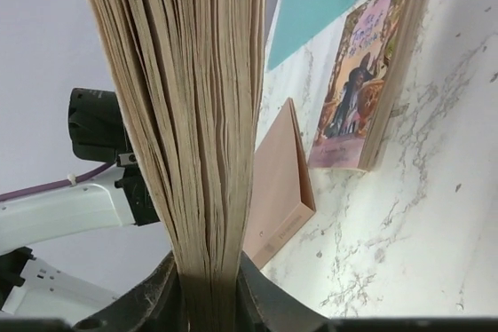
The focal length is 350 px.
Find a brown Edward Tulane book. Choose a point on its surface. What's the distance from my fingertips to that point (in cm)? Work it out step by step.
Where the fingertips would meet: at (207, 256), depth ≈ 14.9 cm
Brown Edward Tulane book: at (281, 197), depth ≈ 47.5 cm
Forward = object depth − fingertip depth = 47.5 − 14.9 = 32.6 cm
Right of the fingertips ≈ 9.7 cm
Down from the fingertips ≈ -3.5 cm
Total distance = √(forward² + right² + down²) = √(32.6² + 9.7² + (-3.5)²) = 34.2 cm
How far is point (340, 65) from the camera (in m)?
0.421
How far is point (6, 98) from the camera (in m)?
0.708
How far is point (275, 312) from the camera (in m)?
0.081
